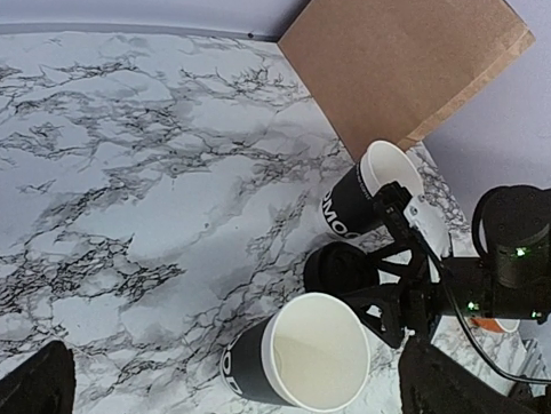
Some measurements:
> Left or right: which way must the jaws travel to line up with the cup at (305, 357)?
Right.
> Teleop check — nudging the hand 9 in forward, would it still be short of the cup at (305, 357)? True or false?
False.
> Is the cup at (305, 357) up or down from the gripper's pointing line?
Down.
